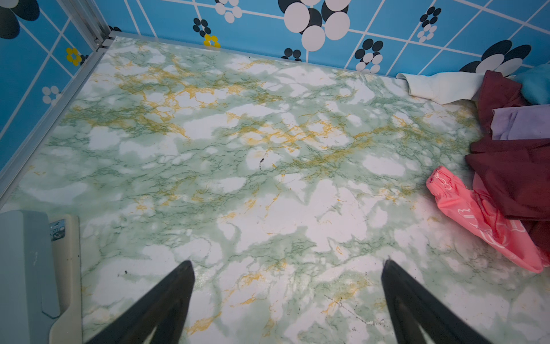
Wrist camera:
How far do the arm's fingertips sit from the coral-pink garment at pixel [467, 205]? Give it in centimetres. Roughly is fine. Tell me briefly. Close to 37 cm.
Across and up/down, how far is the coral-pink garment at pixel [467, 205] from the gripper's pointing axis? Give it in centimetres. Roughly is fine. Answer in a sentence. You'd move 30 cm to the right and 12 cm down.
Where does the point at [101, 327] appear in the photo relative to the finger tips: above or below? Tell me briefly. The point at [101, 327] appears below the finger tips in the photo.
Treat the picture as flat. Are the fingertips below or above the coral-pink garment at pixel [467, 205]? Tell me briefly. In the picture, the fingertips are below the coral-pink garment at pixel [467, 205].
